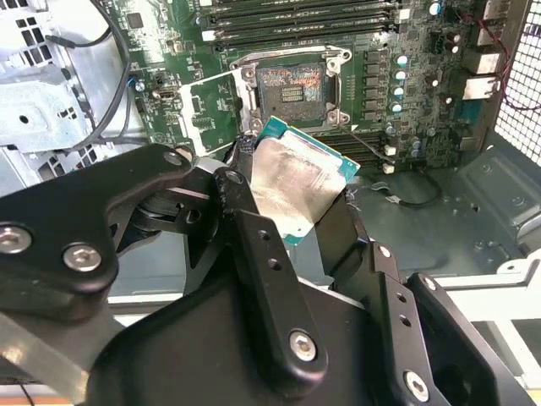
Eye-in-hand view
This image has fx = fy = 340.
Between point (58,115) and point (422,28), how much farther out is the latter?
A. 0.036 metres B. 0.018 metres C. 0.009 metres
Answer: A.
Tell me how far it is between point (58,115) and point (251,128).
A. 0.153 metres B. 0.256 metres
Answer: A.
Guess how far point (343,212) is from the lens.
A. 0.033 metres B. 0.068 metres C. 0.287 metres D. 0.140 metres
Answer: D.
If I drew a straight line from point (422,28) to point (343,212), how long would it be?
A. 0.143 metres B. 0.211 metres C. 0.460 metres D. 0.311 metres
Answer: B.
